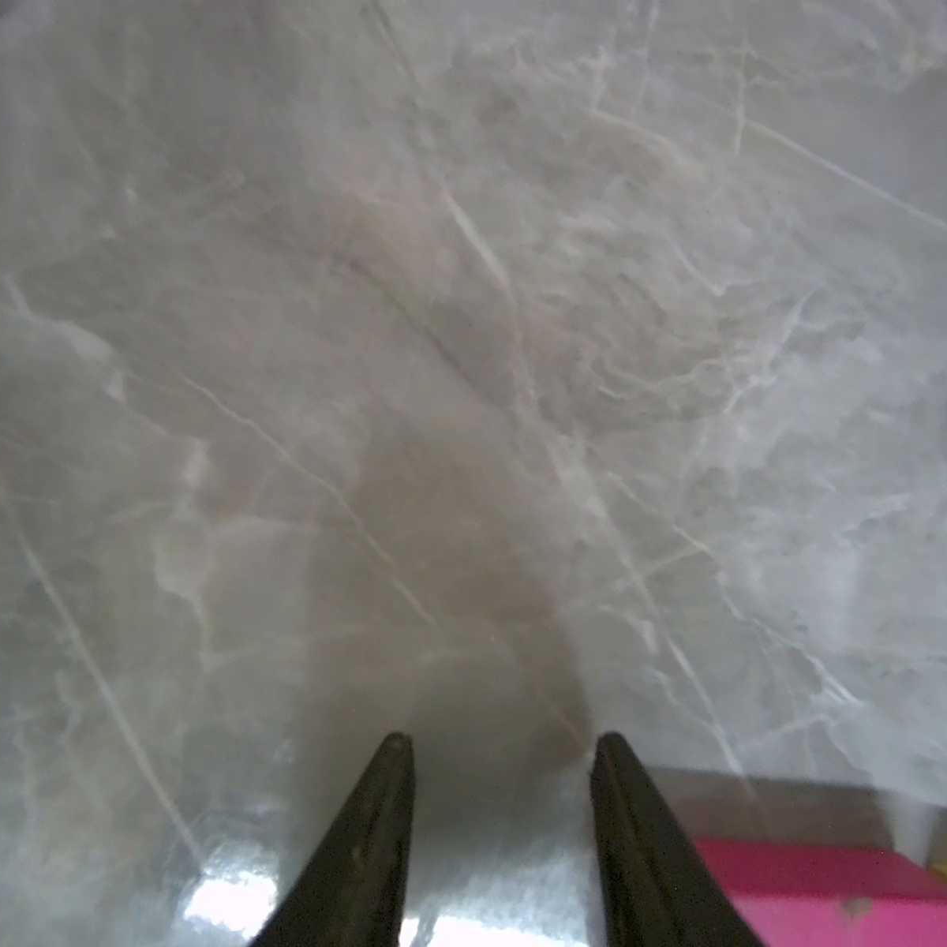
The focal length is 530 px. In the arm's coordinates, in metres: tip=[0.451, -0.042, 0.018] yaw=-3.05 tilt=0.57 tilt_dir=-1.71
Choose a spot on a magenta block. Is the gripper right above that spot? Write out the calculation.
Magenta block: pixel (823, 894)
Spot straight below the gripper: (499, 755)
Error right in the picture: about 0.056 m
Error up in the picture: about -0.020 m
Picture right, in the arm's axes = (cos(yaw), sin(yaw)) = (cos(-3.05), sin(-3.05)) = (-0.996, -0.091)
Picture up, in the arm's axes = (-sin(yaw), cos(yaw)) = (0.091, -0.996)
Move = error right * picture right + error up * picture up = 0.056 * (-0.996, -0.091) + (-0.020) * (0.091, -0.996) = (-0.058, 0.015) m
Goal = tip + move = (0.451, -0.042) + (-0.058, 0.015) = (0.393, -0.027) m
Length of the move = sqrt((-0.058)^2 + 0.015^2) = 0.060 m
Lined up (within 0.02 m)? 0.060 >= 0.02, so no
